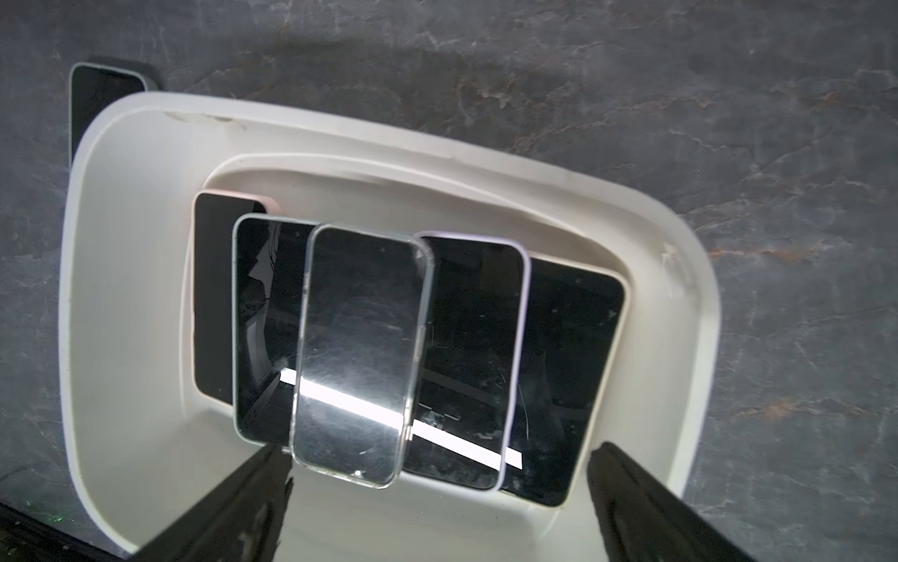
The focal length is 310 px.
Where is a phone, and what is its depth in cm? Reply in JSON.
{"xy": [220, 207], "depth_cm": 22.1}
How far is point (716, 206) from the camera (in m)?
0.21
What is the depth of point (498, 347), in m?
0.19
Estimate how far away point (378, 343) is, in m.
0.19
